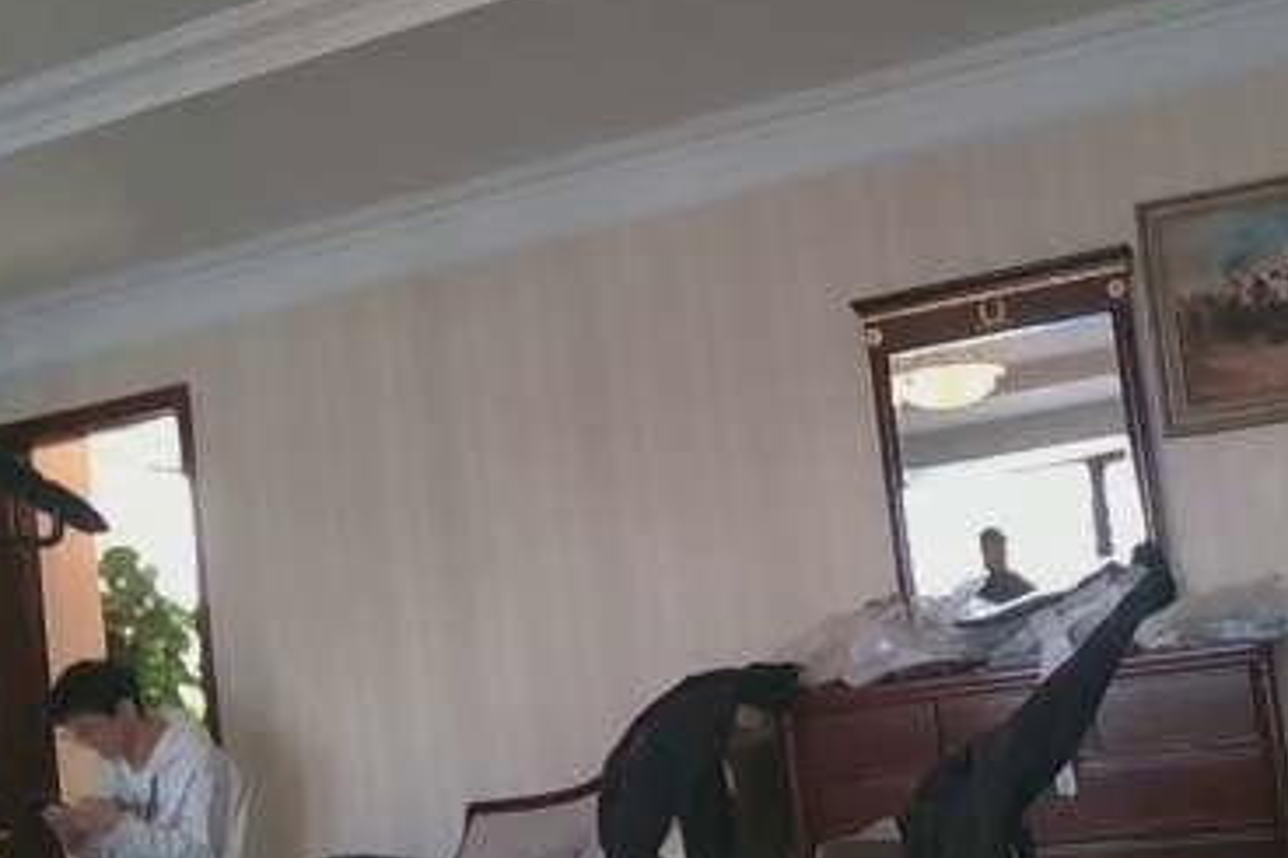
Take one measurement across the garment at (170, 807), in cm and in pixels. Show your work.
Physical size ≈ 39.8 cm
Endpoints: (109, 778), (242, 841)
Size in the image = √((242 − 109)² + (841 − 778)²) = 147 px
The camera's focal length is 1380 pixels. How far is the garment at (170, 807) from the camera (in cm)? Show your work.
Distance from the camera = focal length × physical size / size in the image = 1380 × 39.8 / 147 = 373.6 cm
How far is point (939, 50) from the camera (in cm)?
365.9
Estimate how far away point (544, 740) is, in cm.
412.3
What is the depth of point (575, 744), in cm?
408.4
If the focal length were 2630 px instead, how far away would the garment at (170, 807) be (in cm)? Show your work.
Distance from the camera = focal length × physical size / size in the image = 2630 × 39.8 / 147 = 712.1 cm
